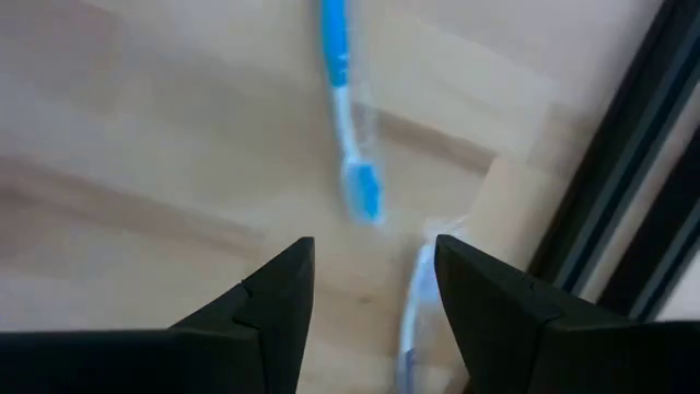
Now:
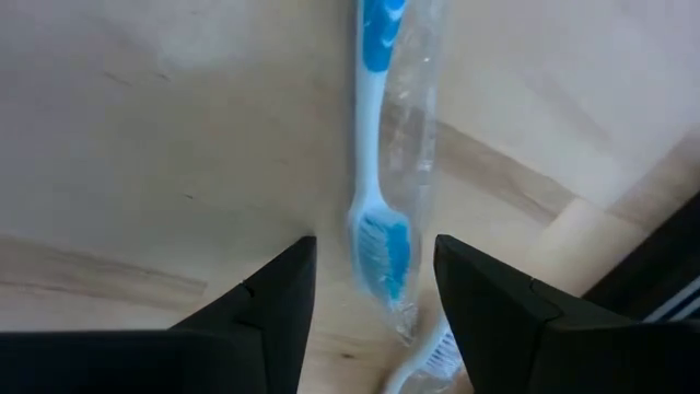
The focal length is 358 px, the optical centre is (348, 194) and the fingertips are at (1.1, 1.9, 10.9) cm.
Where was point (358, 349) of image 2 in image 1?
[372, 292]
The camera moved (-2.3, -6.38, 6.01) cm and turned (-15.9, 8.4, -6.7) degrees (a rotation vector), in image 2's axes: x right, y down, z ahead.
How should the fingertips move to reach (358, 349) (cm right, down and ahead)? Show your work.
Same point in image 1: (372, 292)
Lens distortion: small
With the camera's turn undone = (372, 292) rotated by (15.9, -8.4, 6.7) degrees = (314, 189)
Disparity in y = 189 - 349 = -160 px
Pixels from centre = 189 - 194 = -5 px
Depth = (focal length × move down - pixels from centre × move ahead) / disparity = (358 × (-6.38) - (-5) × 6.01) / (-160) = (-2284.04 - (-30.05)) / (-160) = -2253.99 / (-160) = 14.1 cm
Right of the camera = (x - centre x) × depth / focal length = (358 - 348) × 14.1 / 358 = 0.4 cm
Down from the camera = (y - centre y) × depth / focal length = (349 - 194) × 14.1 / 358 = 6.1 cm
From the fingertips = (right, down, depth) - fingertips = (0.4, 6.1, 14.1) - (1.1, 1.9, 10.9) = (-0.7, 4.2, 3.2) cm
Would closing now pinch that exact spot? no
